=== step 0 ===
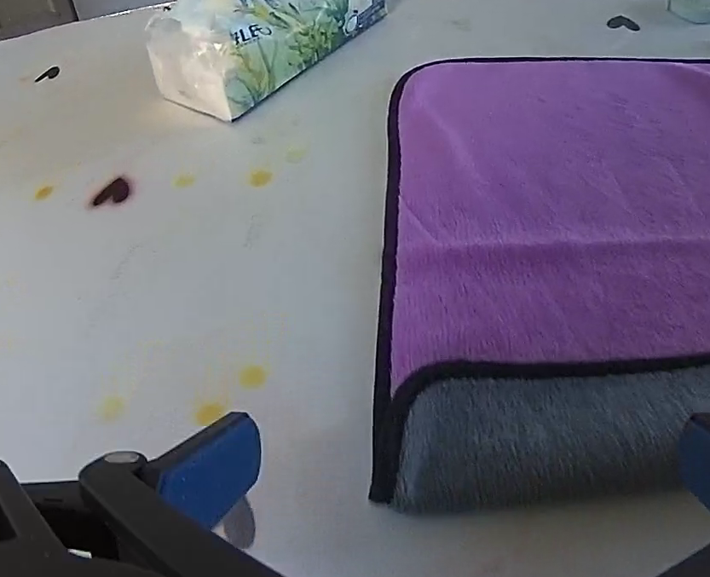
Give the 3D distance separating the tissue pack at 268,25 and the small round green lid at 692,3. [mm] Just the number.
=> 364
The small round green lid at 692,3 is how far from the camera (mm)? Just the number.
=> 459
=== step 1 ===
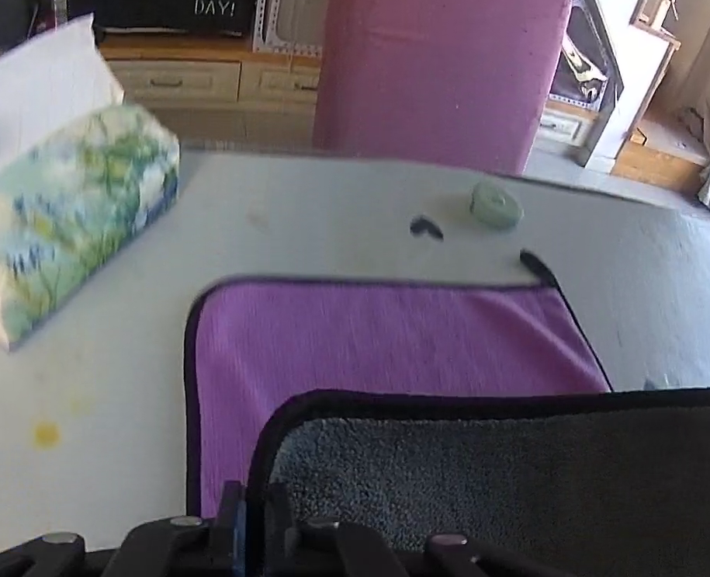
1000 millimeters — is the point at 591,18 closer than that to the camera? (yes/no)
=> no
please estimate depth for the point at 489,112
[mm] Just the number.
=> 1831
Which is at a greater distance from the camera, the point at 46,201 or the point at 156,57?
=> point at 156,57
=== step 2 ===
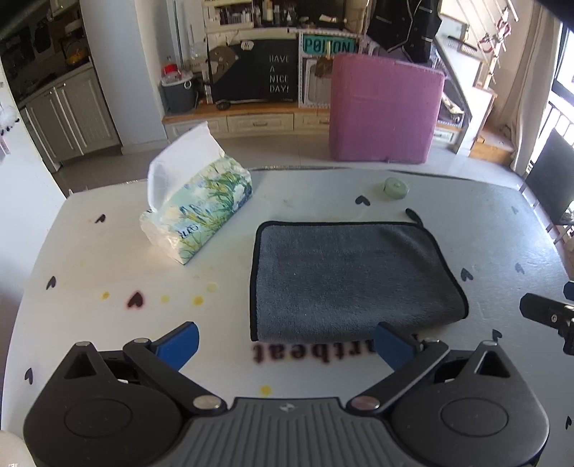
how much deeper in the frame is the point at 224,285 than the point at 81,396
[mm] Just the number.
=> 318
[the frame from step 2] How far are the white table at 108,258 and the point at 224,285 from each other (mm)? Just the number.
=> 228
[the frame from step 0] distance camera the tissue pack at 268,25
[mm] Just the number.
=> 396
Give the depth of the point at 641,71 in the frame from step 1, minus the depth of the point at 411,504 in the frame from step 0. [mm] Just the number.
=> 1825
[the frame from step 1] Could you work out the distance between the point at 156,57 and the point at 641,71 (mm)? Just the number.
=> 1855
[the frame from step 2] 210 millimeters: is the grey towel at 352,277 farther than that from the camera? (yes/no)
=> yes
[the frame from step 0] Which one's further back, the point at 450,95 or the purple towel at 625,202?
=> point at 450,95
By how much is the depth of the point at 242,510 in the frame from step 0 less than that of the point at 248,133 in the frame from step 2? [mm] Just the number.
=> 1595
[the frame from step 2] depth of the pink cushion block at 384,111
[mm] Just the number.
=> 1426
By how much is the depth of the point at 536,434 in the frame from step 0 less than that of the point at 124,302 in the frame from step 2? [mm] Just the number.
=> 116
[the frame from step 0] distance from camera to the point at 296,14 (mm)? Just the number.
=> 406
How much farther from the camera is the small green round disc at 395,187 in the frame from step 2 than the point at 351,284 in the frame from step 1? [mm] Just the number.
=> 70
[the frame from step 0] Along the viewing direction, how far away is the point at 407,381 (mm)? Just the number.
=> 253
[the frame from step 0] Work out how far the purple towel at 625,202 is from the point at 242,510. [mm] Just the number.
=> 252
